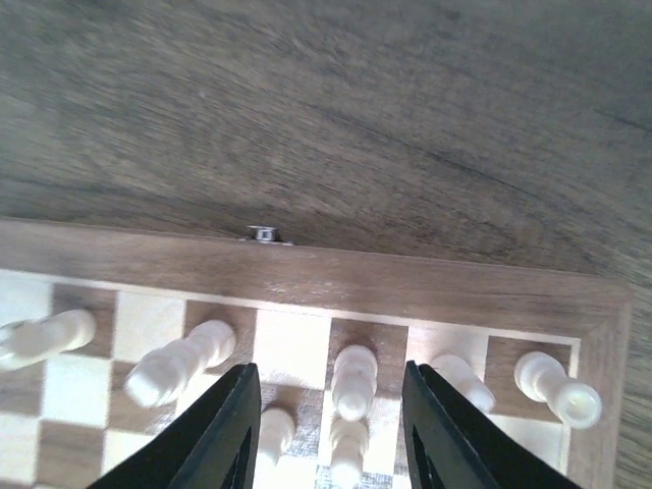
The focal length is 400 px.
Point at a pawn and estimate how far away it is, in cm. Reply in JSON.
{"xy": [574, 401], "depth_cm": 12.0}
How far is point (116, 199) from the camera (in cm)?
19.5
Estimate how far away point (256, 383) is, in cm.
9.4
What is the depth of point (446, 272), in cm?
15.5
